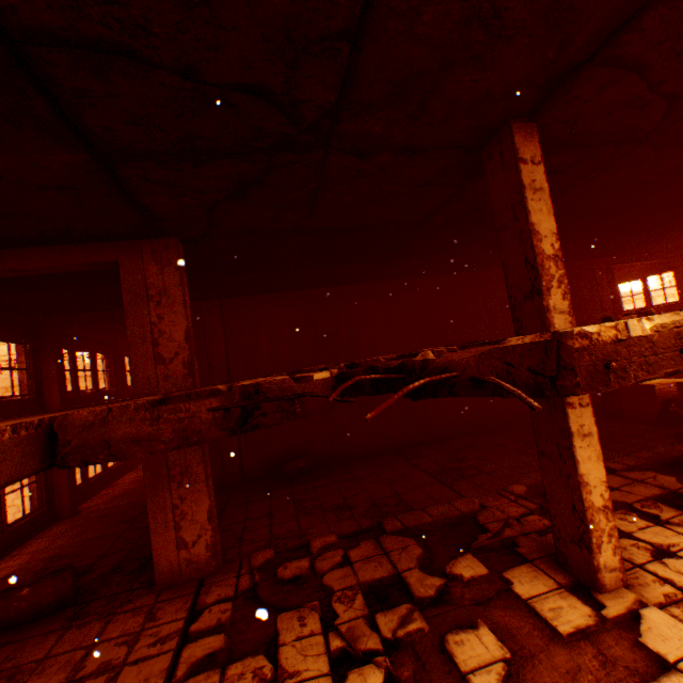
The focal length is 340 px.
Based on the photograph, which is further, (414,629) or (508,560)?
(508,560)

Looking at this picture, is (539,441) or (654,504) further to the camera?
(654,504)

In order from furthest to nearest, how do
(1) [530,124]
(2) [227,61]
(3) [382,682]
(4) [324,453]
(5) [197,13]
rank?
1. (4) [324,453]
2. (1) [530,124]
3. (3) [382,682]
4. (2) [227,61]
5. (5) [197,13]

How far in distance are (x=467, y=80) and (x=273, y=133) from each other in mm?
2096

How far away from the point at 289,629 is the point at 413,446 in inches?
305

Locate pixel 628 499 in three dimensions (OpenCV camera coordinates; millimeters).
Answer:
(4795, 2652, 5715)

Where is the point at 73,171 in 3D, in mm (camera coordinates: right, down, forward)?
(-3022, -1917, 3846)

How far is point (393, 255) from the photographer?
899cm

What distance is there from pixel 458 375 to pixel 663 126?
5.73 m

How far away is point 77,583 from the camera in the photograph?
5.59 metres

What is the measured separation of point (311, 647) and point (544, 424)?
376 centimetres

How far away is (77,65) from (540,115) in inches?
187

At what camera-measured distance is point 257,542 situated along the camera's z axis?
6.38 m

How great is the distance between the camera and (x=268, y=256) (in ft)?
24.9

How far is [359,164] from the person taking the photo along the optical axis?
4637 mm

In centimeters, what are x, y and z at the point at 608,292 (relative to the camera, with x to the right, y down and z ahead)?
(1086, -197, 1388)

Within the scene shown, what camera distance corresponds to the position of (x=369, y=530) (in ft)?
20.4

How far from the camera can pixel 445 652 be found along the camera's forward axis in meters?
3.46

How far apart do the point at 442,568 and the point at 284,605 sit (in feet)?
7.32

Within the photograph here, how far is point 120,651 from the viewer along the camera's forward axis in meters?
4.18

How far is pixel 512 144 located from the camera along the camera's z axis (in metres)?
4.20

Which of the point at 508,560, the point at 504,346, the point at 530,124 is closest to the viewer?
the point at 504,346
